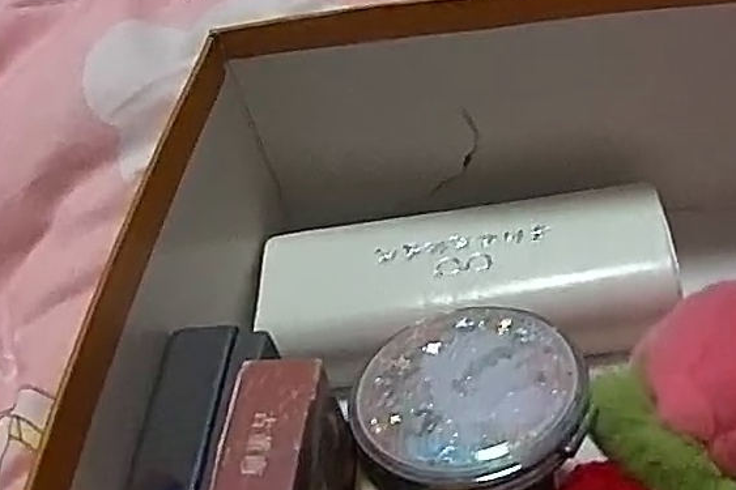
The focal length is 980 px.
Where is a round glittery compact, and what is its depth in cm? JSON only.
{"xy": [471, 408], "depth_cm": 28.0}
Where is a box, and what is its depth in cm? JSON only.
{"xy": [696, 82], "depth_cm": 36.0}
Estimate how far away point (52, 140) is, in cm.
45.0
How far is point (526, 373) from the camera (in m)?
0.285
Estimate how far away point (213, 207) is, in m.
0.346
